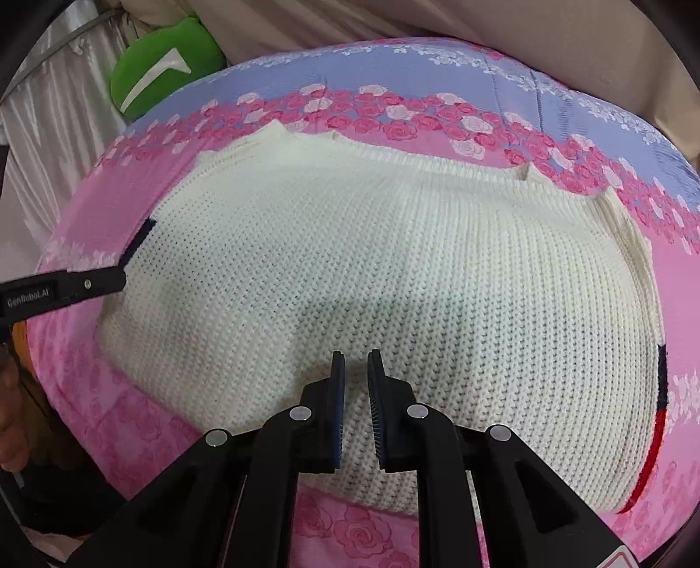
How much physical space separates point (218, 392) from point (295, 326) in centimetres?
5.8

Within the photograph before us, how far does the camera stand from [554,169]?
20.5cm

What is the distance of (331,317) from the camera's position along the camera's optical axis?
0.139 m

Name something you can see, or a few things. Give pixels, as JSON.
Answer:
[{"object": "green cushion", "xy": [161, 65]}, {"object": "cream knitted sweater", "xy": [393, 271]}]

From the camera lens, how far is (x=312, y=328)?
138 mm

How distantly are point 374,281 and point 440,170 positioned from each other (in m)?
0.135

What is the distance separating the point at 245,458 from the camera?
0.065m

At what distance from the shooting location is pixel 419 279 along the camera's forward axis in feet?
0.466

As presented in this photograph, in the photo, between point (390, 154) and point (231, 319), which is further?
point (390, 154)

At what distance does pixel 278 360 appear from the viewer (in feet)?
0.439

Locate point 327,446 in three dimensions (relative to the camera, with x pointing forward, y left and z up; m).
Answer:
(0.068, 0.007, -0.043)

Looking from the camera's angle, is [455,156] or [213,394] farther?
[455,156]

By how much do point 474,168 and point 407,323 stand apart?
171 mm

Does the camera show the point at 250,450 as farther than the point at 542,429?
No

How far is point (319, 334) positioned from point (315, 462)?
0.250 ft

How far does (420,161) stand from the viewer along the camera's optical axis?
8.54 inches

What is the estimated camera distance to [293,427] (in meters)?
0.070

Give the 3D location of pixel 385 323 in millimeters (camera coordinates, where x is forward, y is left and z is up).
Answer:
(134, -17, -15)
